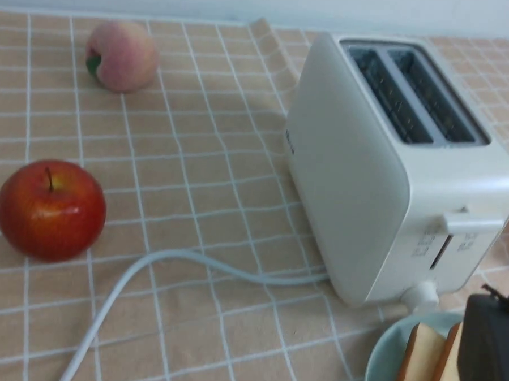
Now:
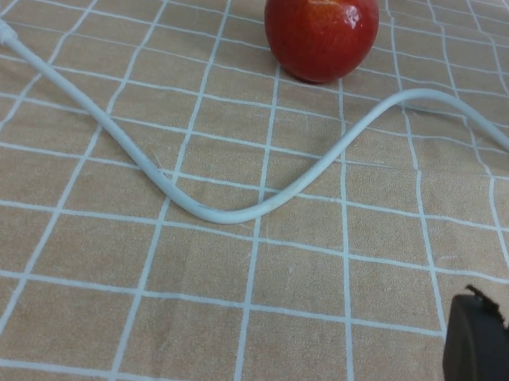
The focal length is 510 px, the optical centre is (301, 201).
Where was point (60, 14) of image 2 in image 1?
out of view
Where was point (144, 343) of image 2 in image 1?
out of view
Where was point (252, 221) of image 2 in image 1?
out of view
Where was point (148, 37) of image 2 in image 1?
out of view
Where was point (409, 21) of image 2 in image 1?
[149, 146]
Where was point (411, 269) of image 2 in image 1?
out of view
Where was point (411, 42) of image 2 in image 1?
[152, 174]
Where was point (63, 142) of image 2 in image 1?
out of view
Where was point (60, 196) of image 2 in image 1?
out of view
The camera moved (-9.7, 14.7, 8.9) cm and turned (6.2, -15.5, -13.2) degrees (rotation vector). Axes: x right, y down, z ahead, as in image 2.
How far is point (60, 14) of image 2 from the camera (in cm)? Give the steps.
Same point in image 1: out of view, so can't triangulate
Depth by eye ~ 34.1 cm
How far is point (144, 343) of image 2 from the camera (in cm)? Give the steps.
Same point in image 1: out of view, so can't triangulate
Depth by eye ~ 20.3 cm
